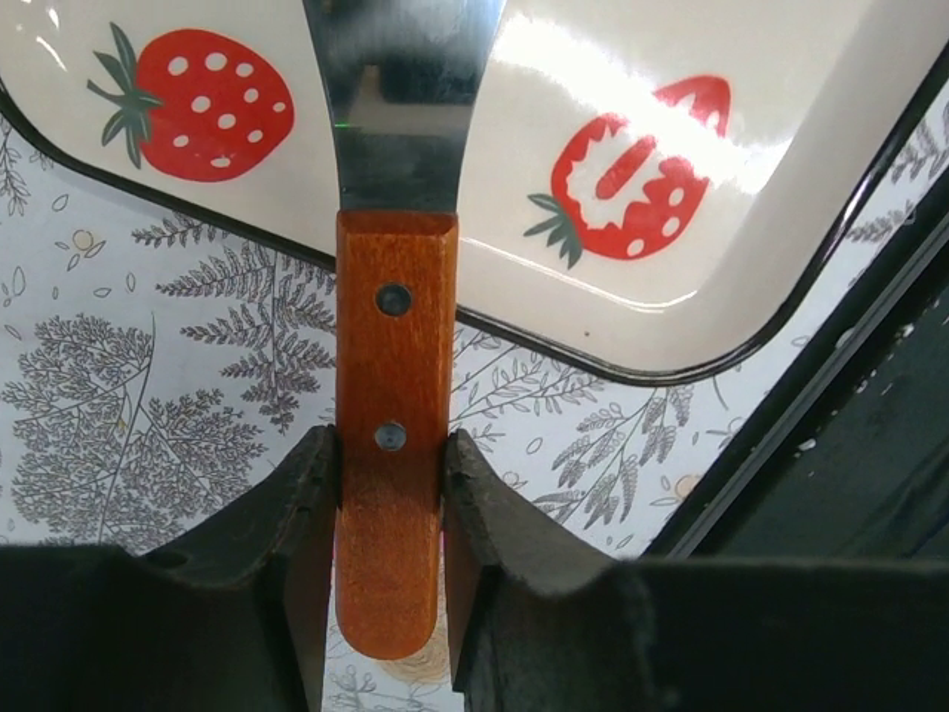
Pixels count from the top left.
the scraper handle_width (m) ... 0.022
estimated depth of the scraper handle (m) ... 0.115
